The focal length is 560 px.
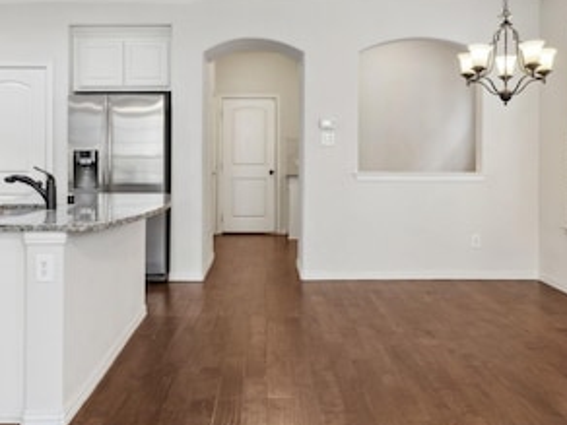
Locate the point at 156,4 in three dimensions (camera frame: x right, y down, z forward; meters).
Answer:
(-1.22, -2.00, 5.16)

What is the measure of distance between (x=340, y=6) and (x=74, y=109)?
2730 millimetres

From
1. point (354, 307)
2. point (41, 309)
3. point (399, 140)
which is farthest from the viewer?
point (399, 140)

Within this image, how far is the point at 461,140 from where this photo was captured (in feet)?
24.9

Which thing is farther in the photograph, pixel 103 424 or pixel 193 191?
pixel 193 191

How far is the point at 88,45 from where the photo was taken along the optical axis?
5237mm

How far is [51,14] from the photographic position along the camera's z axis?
5162 millimetres

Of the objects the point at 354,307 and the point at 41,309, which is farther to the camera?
the point at 354,307

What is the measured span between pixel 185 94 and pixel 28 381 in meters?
3.31

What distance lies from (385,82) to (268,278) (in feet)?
11.3

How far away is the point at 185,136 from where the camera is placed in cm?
529

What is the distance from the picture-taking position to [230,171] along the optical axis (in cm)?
878

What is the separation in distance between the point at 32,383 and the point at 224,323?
1.73 metres

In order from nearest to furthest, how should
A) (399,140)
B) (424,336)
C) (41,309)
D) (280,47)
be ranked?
1. (41,309)
2. (424,336)
3. (280,47)
4. (399,140)

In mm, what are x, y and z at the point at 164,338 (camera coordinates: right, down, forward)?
(-791, 812, 3771)

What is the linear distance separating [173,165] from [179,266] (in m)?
0.97

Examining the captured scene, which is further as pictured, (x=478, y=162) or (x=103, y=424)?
(x=478, y=162)

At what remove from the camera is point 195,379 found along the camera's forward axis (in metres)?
3.12

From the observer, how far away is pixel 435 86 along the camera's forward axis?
7504 mm

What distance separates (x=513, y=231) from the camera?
18.3 feet

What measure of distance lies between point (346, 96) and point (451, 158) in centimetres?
281

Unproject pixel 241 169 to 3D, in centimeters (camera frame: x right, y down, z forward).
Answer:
(-67, -70, 879)

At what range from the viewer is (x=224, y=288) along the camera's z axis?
5194 mm
